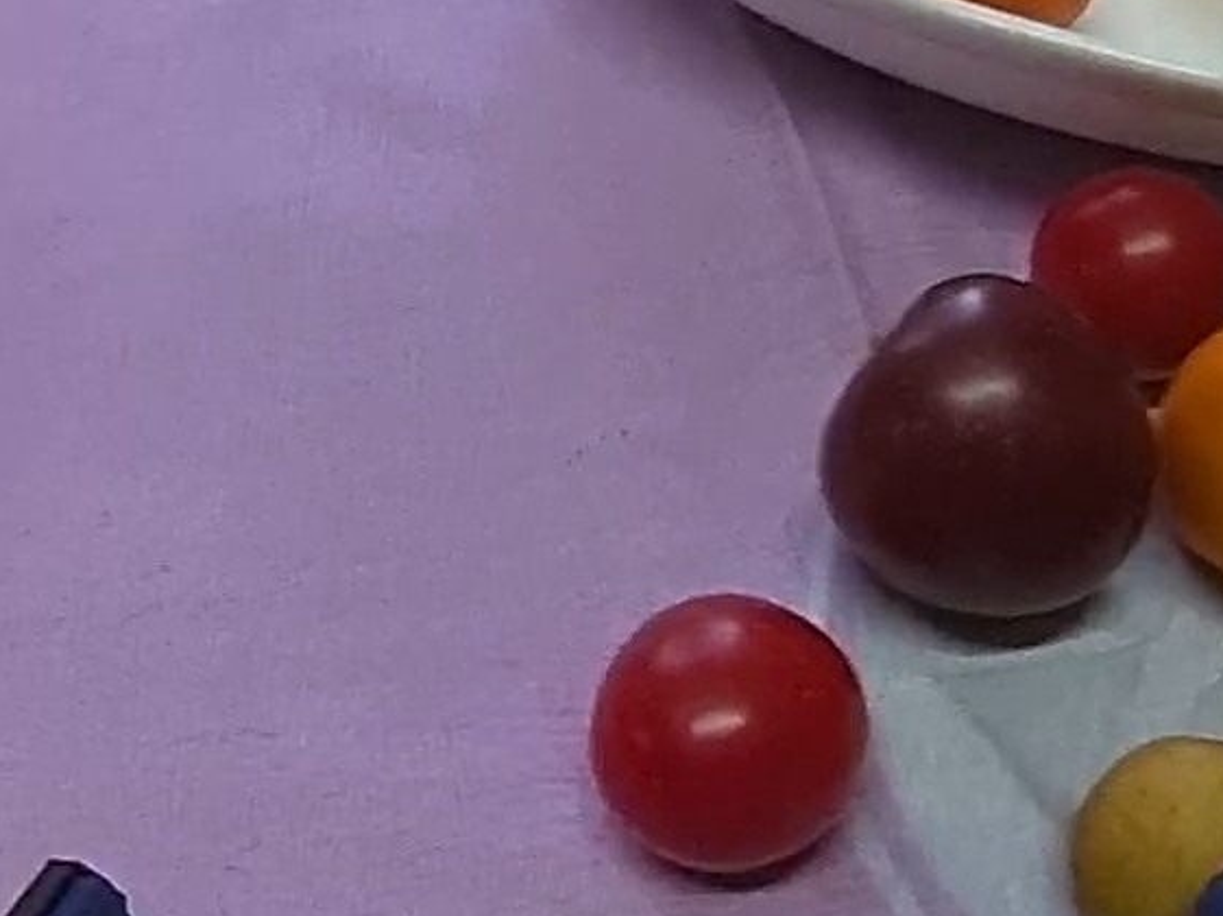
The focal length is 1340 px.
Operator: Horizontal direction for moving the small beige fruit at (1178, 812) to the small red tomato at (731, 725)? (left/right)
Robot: Left
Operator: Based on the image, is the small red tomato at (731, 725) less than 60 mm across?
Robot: Yes
